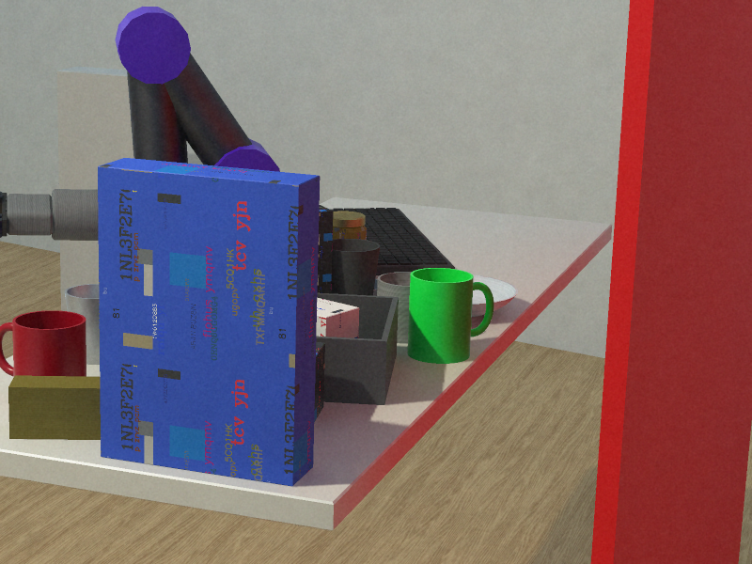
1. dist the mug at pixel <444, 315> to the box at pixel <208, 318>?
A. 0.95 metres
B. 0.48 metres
B
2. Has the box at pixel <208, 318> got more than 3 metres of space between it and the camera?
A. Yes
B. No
B
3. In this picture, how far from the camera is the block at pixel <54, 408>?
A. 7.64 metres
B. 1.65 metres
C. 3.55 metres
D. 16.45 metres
B
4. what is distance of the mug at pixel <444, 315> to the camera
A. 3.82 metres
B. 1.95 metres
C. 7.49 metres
B
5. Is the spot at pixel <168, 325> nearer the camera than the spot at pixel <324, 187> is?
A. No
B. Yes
B
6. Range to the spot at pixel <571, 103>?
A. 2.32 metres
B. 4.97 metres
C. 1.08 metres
B
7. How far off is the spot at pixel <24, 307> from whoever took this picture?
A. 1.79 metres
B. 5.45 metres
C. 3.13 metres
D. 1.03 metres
B
